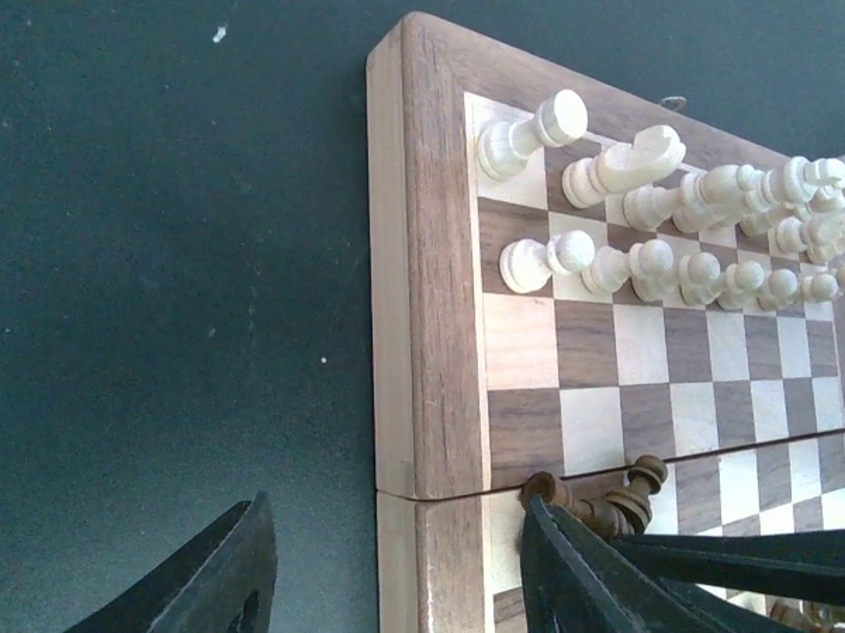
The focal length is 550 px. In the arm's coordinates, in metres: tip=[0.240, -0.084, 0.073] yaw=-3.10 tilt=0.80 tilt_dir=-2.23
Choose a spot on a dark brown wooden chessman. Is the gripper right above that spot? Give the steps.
Dark brown wooden chessman: at (615, 514)
Where the gripper would land: (268, 489)
Error right in the picture ≈ 0.095 m
Error up in the picture ≈ -0.009 m
Picture right, in the arm's axes = (cos(yaw), sin(yaw)) = (cos(-3.10), sin(-3.10)) = (-0.999, -0.042)
Picture up, in the arm's axes = (-sin(yaw), cos(yaw)) = (0.042, -0.999)
Move = error right × picture right + error up × picture up = 0.095 × (-0.999, -0.042) + (-0.009) × (0.042, -0.999) = (-0.095, 0.005) m
New position = tip + move = (0.240, -0.084) + (-0.095, 0.005) = (0.145, -0.079) m
Distance to move = √((-0.095)² + 0.005²) = 0.095 m
Lined up (within 0.02 m)? 0.095 ≥ 0.02, so no
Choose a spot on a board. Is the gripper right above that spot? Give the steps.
Board: at (494, 379)
Where the gripper would land: (268, 489)
Error right in the picture ≈ 0.059 m
Error up in the picture ≈ 0.032 m
Picture right, in the arm's axes = (cos(yaw), sin(yaw)) = (cos(-3.10), sin(-3.10)) = (-0.999, -0.042)
Picture up, in the arm's axes = (-sin(yaw), cos(yaw)) = (0.042, -0.999)
Move = error right × picture right + error up × picture up = 0.059 × (-0.999, -0.042) + 0.032 × (0.042, -0.999) = (-0.058, -0.034) m
New position = tip + move = (0.240, -0.084) + (-0.058, -0.034) = (0.182, -0.118) m
Distance to move = √((-0.058)² + (-0.034)²) = 0.067 m
Lined up (within 0.02 m)? 0.067 ≥ 0.02, so no
